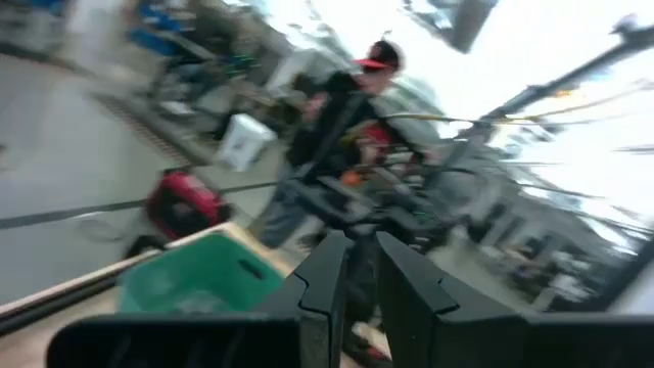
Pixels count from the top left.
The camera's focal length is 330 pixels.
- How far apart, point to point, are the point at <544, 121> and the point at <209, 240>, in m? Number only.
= 4.473
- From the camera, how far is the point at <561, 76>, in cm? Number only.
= 256.6
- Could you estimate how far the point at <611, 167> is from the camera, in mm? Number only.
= 3824
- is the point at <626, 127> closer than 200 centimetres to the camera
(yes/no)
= No.
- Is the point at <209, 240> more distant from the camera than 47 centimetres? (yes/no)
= Yes.
